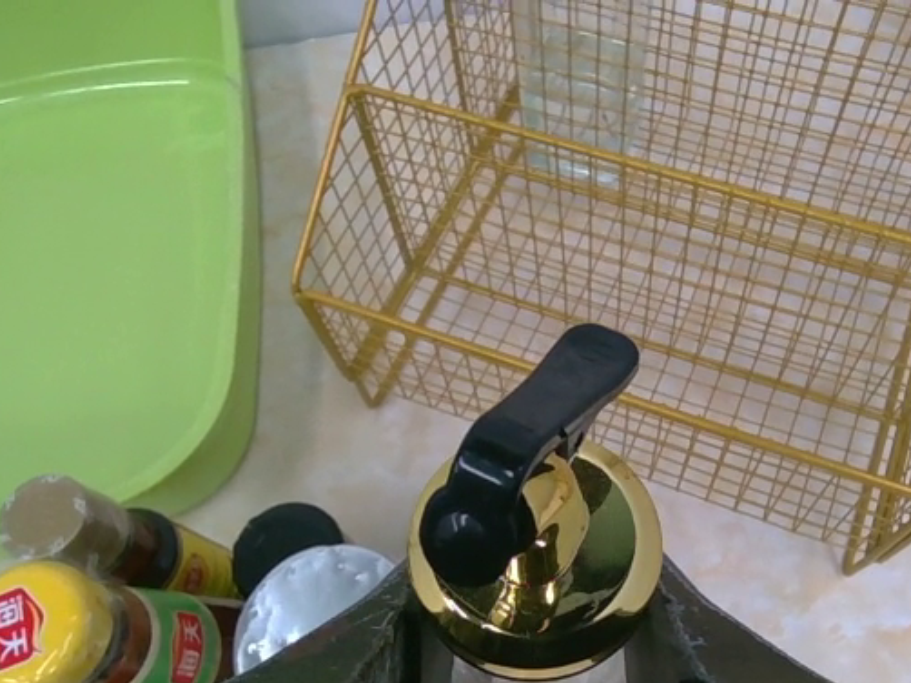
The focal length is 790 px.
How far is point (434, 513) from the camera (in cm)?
9.2
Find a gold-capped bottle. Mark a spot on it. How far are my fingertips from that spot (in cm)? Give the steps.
Where the fingertips would meet: pixel (540, 549), depth ≈ 14.9 cm
Gold-capped bottle: pixel (536, 531), depth ≈ 9.6 cm
Ahead = object depth − fingertip depth = 9.6 − 14.9 = -5.3 cm
Right of the fingertips ≈ 0.1 cm
Down from the fingertips ≈ -1.0 cm
Distance = √(ahead² + right² + down²) = √((-5.3)² + 0.1² + (-1.0)²) = 5.4 cm
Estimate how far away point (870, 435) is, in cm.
39.7
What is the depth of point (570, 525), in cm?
10.4
